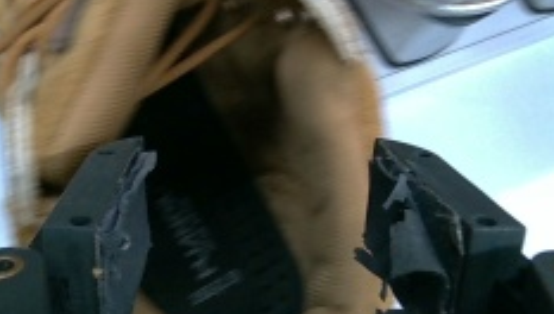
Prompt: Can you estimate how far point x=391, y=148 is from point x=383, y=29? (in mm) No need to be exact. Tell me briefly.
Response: ~195 millimetres

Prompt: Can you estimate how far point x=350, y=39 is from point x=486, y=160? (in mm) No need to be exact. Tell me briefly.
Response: ~208 millimetres

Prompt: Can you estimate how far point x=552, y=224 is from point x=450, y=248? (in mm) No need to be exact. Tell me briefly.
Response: ~261 millimetres

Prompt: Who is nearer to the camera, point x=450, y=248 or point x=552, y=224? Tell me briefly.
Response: That would be point x=450, y=248.

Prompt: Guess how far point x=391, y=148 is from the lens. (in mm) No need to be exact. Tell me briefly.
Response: It's about 102 millimetres away.

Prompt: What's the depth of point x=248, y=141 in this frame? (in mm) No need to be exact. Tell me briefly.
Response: It's 219 millimetres away.

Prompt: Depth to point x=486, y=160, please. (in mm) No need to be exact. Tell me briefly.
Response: I'd estimate 305 millimetres.

